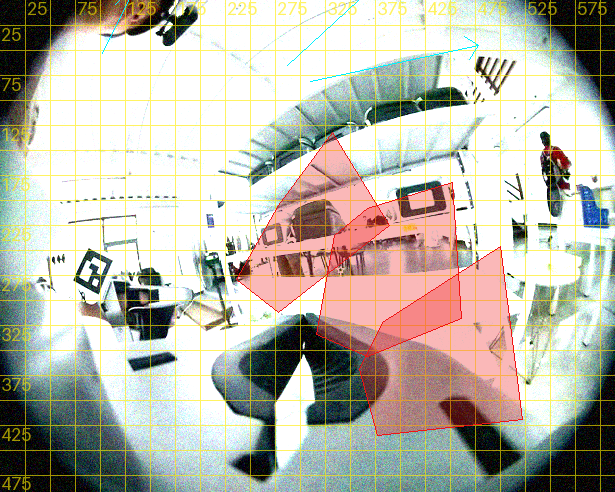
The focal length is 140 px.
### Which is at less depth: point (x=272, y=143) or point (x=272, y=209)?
point (x=272, y=143)

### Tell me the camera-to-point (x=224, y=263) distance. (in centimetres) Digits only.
120.9

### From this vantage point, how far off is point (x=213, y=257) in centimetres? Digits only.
166.2

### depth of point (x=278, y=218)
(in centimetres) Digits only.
101.8

